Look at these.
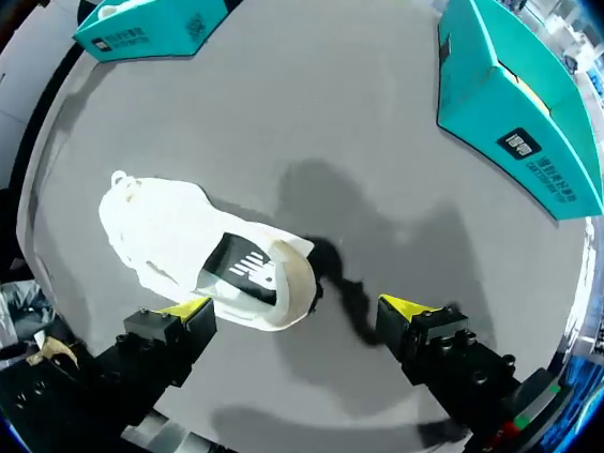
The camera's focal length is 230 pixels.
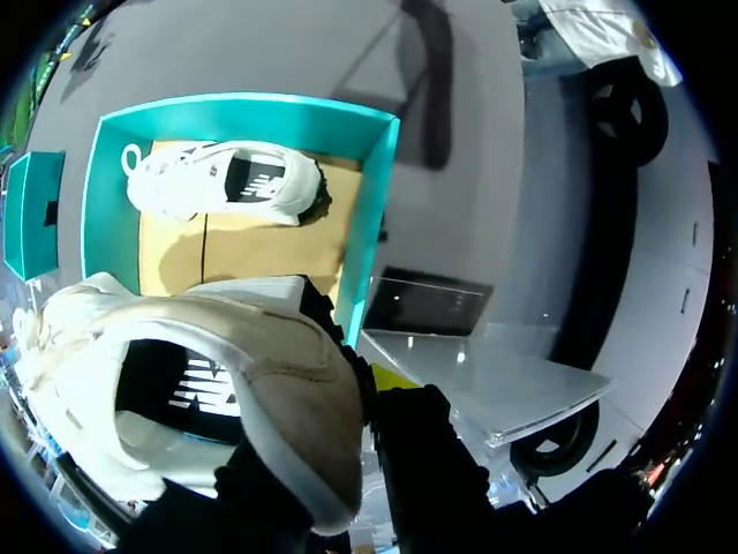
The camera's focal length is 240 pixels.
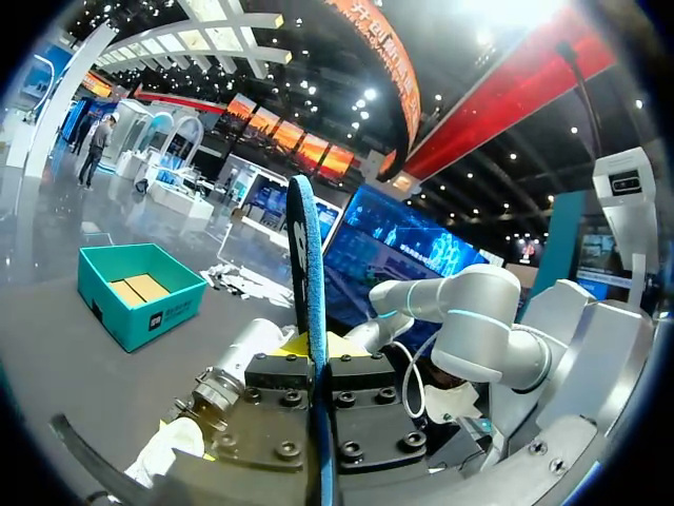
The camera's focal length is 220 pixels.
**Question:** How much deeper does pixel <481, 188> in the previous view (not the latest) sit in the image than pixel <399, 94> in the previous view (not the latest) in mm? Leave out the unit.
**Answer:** 55

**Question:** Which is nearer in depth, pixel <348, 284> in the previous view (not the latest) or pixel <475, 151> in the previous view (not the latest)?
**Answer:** pixel <348, 284> in the previous view (not the latest)

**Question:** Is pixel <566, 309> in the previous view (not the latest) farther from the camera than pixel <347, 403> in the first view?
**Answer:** Yes

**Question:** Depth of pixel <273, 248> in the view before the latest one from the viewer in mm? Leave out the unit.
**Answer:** 324

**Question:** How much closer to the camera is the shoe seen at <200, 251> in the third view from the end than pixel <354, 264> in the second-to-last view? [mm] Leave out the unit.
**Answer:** 86

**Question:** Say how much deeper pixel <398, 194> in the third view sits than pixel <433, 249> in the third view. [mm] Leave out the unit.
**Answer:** 4376

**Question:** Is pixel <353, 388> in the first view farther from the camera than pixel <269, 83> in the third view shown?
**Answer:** No

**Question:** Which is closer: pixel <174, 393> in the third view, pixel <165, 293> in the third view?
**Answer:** pixel <174, 393> in the third view

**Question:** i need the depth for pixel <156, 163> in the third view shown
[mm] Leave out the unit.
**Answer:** 4020

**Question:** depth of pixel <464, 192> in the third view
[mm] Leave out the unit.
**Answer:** 6127

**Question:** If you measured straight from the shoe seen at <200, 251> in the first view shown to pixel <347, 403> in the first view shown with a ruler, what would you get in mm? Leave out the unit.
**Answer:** 277

